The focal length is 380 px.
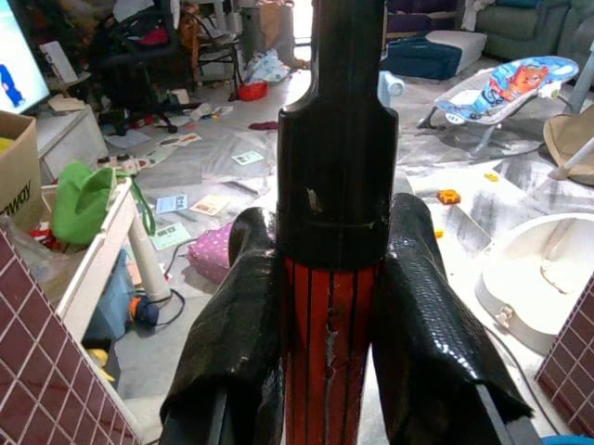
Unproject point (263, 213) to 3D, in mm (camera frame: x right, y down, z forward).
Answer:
(-9, -3, 93)

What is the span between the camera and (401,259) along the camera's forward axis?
0.071 metres

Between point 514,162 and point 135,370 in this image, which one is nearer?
point 135,370

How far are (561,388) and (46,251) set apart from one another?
44.73 inches

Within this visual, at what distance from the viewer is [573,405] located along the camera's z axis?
75.6cm

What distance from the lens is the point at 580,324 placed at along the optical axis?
0.712 m

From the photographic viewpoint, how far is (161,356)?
96.4cm

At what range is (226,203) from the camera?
152.4cm

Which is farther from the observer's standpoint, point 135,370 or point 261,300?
point 135,370

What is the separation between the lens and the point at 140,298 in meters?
1.036

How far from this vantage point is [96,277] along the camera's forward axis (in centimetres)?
73.1

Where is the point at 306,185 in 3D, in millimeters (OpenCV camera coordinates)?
(1, -7, 65)

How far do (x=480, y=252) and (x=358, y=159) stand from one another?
128.0cm

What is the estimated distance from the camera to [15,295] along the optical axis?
0.416 meters

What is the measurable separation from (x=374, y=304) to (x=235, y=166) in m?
1.759

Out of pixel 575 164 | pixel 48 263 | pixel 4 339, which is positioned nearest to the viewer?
pixel 4 339

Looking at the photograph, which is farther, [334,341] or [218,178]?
[218,178]

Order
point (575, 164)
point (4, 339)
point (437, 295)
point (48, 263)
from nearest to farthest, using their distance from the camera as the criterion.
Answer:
point (437, 295)
point (4, 339)
point (48, 263)
point (575, 164)

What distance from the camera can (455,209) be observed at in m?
1.403

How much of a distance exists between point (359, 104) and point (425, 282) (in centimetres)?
3.2

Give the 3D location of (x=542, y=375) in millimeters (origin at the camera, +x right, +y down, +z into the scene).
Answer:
(533, 337, 833)

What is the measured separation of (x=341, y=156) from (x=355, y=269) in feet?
0.069

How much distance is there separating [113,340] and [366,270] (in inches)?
41.83
